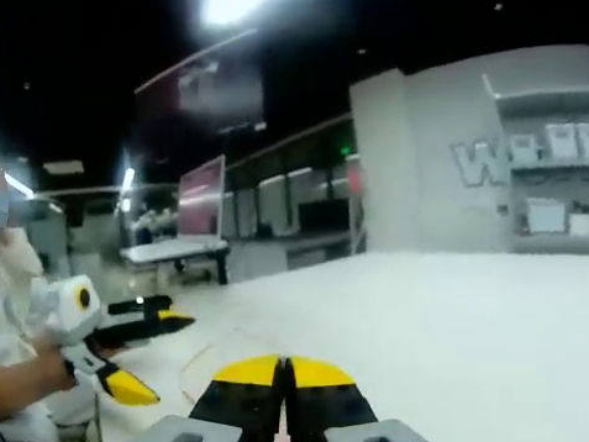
camera-to-spot at x=380, y=190 distance:
308.3 cm
greater camera distance (the spot at x=198, y=337, the spot at x=287, y=257):
The spot at x=287, y=257
the spot at x=363, y=189 distance to camera:
325.0 cm
range to the spot at x=275, y=341:
37.3 cm
Distance (the spot at x=229, y=387, the spot at x=198, y=337):
36.3 cm
